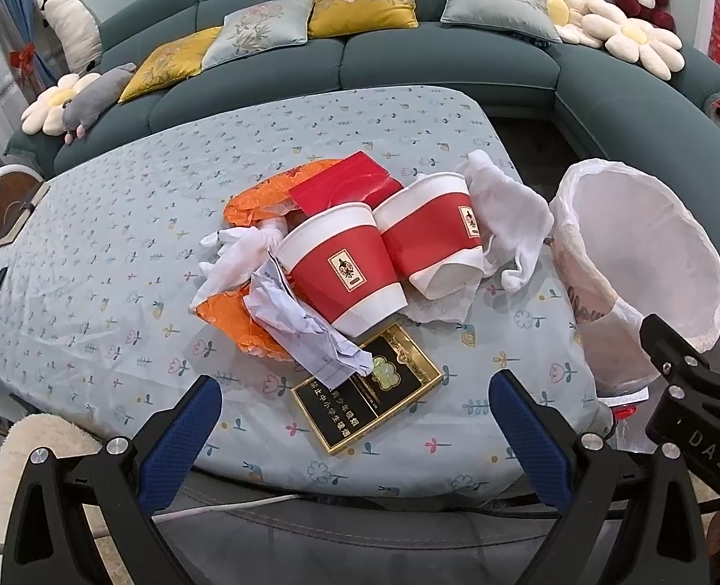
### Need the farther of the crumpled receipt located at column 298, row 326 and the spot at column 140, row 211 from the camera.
the spot at column 140, row 211

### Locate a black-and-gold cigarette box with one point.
column 367, row 393

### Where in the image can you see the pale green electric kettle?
not in the image

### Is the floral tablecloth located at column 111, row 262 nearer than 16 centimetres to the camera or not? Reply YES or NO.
NO

